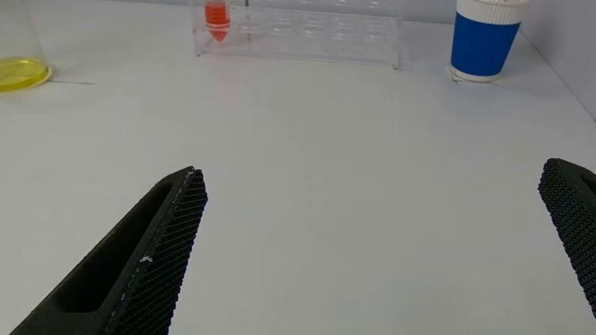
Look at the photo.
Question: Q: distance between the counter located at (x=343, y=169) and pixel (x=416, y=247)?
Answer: 0.097 m

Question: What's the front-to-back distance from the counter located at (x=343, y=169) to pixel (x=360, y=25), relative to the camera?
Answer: 0.233 m

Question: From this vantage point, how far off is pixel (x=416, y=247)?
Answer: 0.288 m

